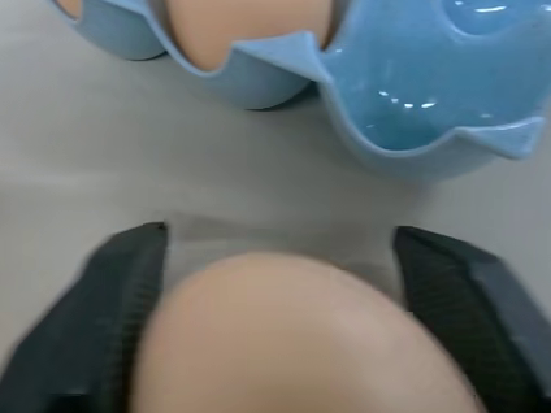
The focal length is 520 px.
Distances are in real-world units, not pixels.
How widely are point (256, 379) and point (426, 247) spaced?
43mm

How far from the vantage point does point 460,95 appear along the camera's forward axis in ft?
0.40

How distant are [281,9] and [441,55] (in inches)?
1.61

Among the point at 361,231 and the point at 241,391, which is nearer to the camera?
the point at 241,391

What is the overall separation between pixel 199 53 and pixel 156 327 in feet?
0.23

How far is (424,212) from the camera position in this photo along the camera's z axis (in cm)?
11.9

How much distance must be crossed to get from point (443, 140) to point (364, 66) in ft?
0.13

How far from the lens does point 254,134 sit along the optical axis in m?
0.13

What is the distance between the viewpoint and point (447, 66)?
0.12 meters

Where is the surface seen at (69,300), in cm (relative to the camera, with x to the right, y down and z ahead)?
(-2.8, 1.3, 6.7)

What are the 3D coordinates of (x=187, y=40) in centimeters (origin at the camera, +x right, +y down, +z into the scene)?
(-2.1, -3.9, 11.9)

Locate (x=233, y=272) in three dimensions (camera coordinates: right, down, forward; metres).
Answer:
(-0.006, 0.010, 0.075)

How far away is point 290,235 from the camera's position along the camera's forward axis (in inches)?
4.48

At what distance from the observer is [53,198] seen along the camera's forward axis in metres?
0.12

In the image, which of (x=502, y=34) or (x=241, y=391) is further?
(x=502, y=34)

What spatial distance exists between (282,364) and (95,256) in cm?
3.4

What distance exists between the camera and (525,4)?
5.81 inches

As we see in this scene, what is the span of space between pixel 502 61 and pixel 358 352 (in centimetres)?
8.9

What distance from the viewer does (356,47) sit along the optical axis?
119 millimetres

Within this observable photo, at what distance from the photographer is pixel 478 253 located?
0.274 feet

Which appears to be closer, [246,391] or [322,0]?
[246,391]
